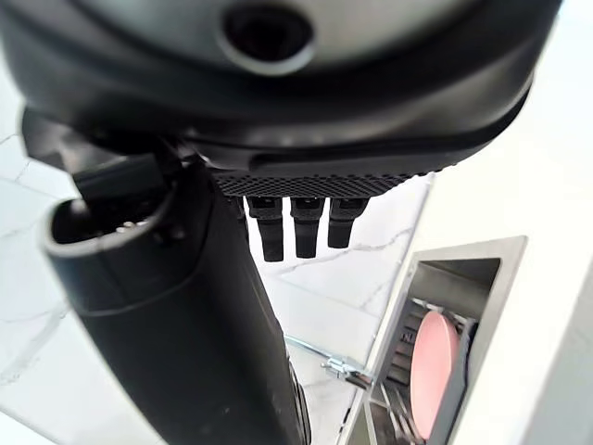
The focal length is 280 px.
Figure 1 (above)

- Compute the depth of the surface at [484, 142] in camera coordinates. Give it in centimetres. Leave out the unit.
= 6.5
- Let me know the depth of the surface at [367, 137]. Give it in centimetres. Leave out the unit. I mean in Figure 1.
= 6.1
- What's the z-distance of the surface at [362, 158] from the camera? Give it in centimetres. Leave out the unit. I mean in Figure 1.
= 6.7
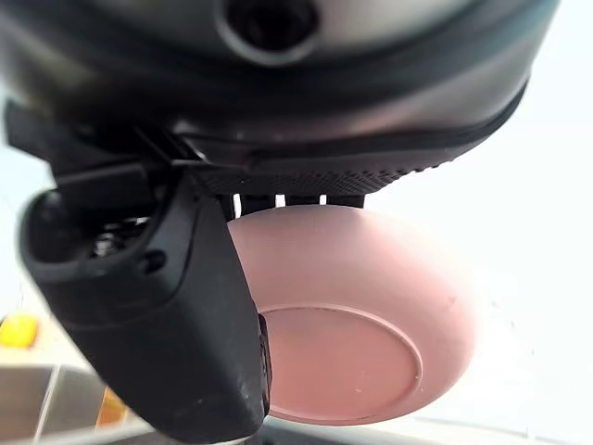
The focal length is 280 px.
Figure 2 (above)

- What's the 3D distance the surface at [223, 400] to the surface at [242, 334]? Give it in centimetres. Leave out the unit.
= 1.7
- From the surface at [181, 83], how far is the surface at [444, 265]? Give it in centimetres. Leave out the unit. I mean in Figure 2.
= 11.5
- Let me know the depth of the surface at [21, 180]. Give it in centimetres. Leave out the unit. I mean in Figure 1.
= 64.0
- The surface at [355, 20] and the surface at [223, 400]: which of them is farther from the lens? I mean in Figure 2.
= surface at [223, 400]
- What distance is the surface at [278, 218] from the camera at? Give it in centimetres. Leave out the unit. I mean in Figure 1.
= 16.4
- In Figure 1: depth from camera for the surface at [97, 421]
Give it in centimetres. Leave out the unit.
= 62.0
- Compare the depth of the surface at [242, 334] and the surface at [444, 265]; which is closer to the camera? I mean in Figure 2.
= surface at [242, 334]
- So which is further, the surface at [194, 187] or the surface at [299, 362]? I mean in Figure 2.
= surface at [299, 362]
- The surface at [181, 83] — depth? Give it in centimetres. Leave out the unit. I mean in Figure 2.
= 4.6
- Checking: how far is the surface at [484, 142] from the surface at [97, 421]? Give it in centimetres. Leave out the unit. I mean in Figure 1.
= 85.8
